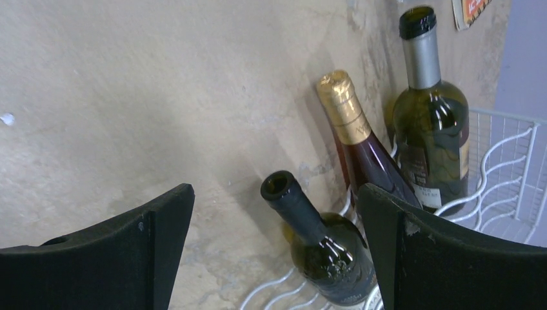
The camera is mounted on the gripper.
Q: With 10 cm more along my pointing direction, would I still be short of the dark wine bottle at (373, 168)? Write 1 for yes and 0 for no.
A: 0
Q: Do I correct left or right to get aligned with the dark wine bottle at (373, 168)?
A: right
